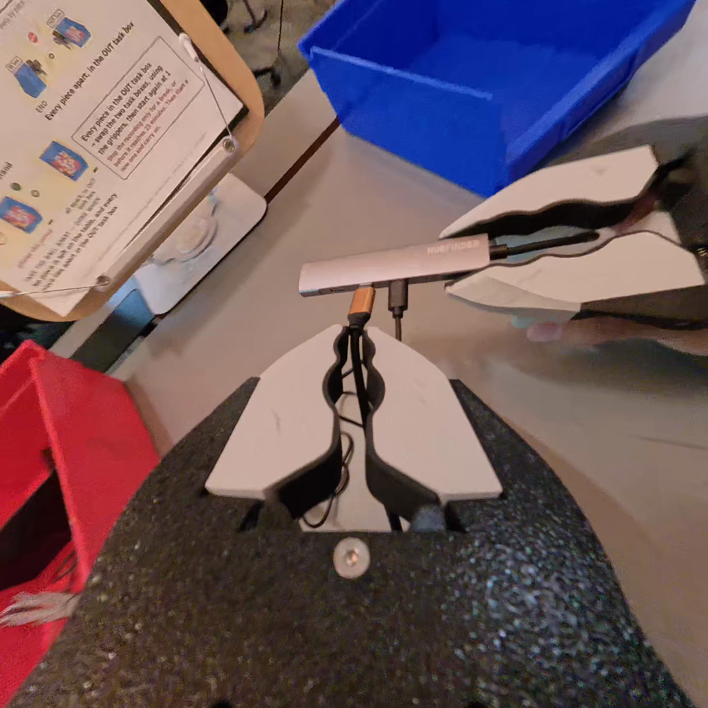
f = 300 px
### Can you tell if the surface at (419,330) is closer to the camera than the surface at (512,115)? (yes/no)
Yes

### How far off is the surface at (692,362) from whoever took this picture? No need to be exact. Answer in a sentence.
That's 20 centimeters.

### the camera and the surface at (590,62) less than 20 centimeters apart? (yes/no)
No

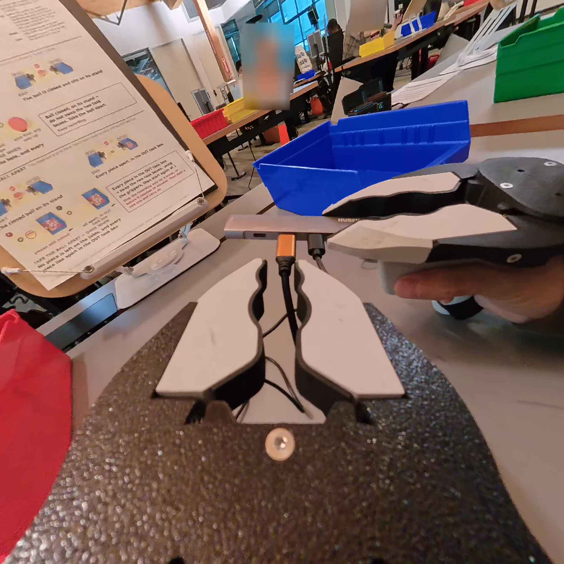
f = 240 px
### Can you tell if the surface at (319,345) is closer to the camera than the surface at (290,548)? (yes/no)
No

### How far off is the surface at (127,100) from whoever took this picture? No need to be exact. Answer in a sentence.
That's 37 centimeters.

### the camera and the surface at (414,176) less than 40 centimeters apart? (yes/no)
Yes

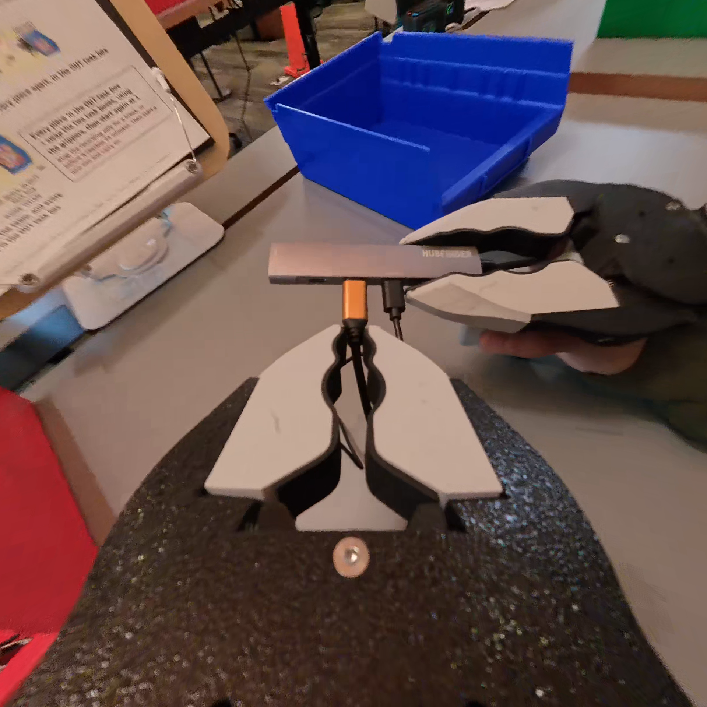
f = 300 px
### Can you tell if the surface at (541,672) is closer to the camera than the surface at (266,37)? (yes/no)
Yes

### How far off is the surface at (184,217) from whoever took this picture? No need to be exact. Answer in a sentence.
That's 47 centimeters.

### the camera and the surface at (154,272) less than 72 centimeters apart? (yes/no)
Yes

